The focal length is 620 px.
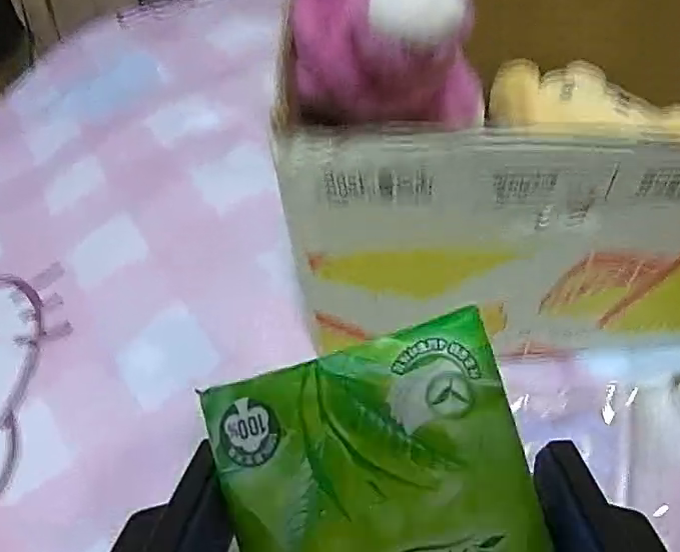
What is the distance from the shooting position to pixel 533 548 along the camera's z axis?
0.288 ft

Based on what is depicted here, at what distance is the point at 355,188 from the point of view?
0.481ft

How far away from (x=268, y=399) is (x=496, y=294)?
0.335 feet

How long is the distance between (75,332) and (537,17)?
246 mm

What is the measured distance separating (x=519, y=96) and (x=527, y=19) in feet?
0.123

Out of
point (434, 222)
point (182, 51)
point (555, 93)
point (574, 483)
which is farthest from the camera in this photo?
point (182, 51)

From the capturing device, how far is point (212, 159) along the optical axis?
1.014 ft

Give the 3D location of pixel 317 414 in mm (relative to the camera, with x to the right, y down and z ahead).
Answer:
(-4, 23, 101)

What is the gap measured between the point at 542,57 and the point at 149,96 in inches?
9.31

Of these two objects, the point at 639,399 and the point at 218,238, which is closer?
the point at 639,399

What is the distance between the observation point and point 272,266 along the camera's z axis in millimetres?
256

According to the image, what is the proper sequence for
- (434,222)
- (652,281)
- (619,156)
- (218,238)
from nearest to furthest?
(619,156)
(434,222)
(652,281)
(218,238)

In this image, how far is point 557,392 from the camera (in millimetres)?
211

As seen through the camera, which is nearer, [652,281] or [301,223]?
[301,223]

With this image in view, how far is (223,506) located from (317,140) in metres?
0.080

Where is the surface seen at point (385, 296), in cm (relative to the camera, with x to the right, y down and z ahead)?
(1.3, 0.6, 18.4)

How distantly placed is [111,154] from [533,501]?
308 mm

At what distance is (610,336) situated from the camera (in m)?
0.206

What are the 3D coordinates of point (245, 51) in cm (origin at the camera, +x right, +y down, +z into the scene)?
(-6.3, -14.6, 38.3)

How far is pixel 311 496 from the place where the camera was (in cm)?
9.6

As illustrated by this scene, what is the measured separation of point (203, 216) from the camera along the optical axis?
28.2 cm

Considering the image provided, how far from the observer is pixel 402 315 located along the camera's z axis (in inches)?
7.65

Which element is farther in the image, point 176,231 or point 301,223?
point 176,231
